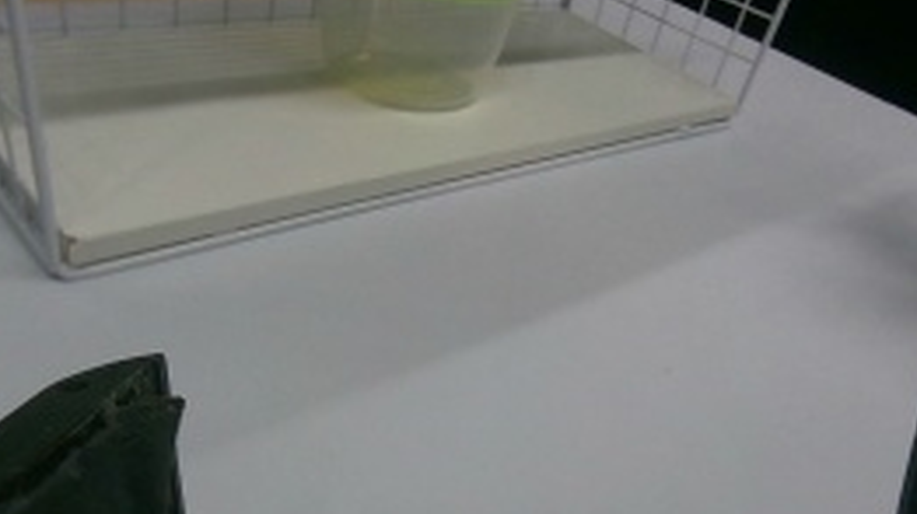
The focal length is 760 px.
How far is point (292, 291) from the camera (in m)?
0.257
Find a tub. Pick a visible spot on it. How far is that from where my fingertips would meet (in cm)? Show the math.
Where the fingertips would meet: pixel (533, 414), depth: about 11.4 cm
Tub: pixel (421, 22), depth: about 31.9 cm
Forward = object depth - fingertip depth = 31.9 - 11.4 = 20.5 cm
Right of the fingertips: about -3.0 cm
Down from the fingertips: about -15.1 cm
Straight-line distance = sqrt(forward^2 + right^2 + down^2) = sqrt(20.5^2 + (-3.0)^2 + (-15.1)^2) = 25.6 cm
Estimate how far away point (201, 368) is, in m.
0.221
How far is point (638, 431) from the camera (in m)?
0.240
